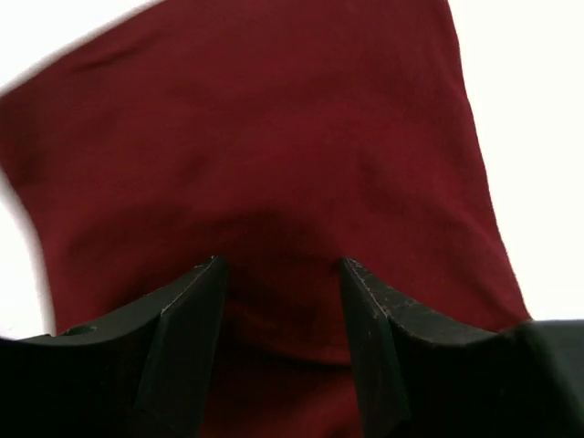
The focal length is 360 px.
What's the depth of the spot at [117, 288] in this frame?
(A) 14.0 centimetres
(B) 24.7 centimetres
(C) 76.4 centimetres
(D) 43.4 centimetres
A
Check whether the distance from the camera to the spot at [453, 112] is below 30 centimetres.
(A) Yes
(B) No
A
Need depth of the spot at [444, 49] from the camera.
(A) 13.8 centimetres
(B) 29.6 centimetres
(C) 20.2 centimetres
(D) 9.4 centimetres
A
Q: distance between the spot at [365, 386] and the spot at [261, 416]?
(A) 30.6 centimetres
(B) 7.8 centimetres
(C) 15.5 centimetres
B
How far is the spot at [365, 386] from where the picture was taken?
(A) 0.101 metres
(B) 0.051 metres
A
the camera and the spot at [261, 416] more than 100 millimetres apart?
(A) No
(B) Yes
B
